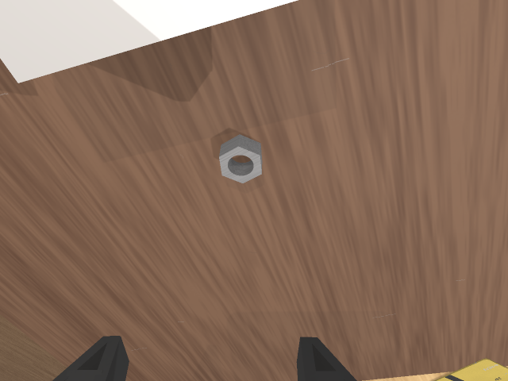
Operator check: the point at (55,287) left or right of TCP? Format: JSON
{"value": "left"}
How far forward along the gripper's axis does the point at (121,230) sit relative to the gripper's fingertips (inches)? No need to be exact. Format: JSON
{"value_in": 4}
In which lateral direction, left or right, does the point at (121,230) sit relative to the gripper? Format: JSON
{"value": "left"}
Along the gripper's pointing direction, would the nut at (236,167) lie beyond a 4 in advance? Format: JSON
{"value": false}
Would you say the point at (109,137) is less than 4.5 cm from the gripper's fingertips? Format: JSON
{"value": false}
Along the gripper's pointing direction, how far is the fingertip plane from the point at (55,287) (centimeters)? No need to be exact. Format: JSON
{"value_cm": 9}
